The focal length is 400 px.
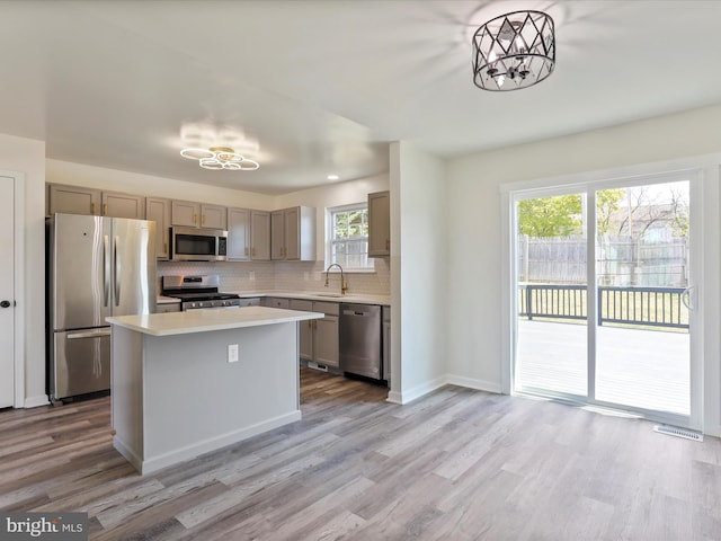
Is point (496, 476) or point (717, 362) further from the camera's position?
point (717, 362)

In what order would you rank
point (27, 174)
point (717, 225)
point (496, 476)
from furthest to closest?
point (27, 174)
point (717, 225)
point (496, 476)

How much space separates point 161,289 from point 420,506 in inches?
173

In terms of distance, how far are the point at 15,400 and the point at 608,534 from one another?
4603mm

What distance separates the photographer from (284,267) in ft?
21.2

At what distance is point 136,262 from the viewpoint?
4.23 metres

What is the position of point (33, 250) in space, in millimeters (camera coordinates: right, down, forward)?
(-3034, -183, 3742)

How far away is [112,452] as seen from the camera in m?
2.75

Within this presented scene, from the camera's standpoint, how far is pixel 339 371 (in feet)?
15.7

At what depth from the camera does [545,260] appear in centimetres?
386

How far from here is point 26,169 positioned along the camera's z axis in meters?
3.68

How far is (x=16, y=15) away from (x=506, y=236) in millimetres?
3801

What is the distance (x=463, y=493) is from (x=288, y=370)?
5.29ft

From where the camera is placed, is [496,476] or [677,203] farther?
[677,203]

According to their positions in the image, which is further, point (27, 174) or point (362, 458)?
point (27, 174)

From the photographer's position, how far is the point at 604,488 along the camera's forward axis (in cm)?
229

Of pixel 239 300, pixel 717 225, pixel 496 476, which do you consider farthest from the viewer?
pixel 239 300

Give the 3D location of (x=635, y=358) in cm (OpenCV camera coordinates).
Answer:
(232, 74, 340)

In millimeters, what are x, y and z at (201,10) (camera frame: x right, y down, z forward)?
(-741, -1208, 1877)

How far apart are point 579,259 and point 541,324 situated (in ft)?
2.30

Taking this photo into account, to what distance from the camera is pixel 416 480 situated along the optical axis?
94.1 inches

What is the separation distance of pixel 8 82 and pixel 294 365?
2726mm

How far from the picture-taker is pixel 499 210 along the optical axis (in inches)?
159
